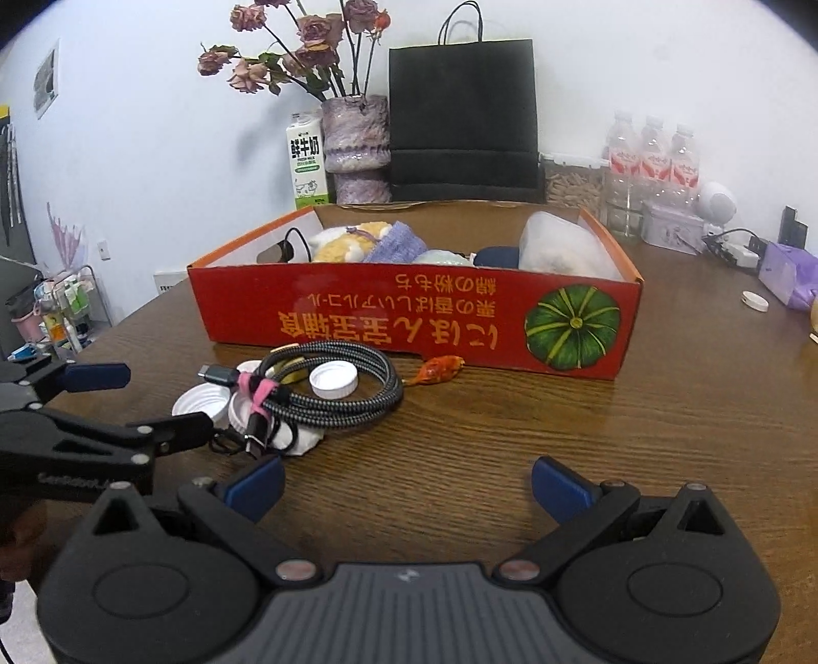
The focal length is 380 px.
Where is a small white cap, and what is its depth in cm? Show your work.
Location: (333, 379)
Opposite edges: (309, 380), (358, 380)
Size in the image = 358 - 309 = 49 px
Physical size ~ 3.1 cm
Depth = focal length * physical size / size in the image = 380 * 3.1 / 49 = 24.0 cm
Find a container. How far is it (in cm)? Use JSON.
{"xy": [674, 229], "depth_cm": 46.8}
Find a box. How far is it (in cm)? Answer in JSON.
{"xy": [504, 319], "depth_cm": 21.8}
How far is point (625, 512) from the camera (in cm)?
7.3
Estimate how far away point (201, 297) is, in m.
0.271
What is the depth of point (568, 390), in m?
0.221
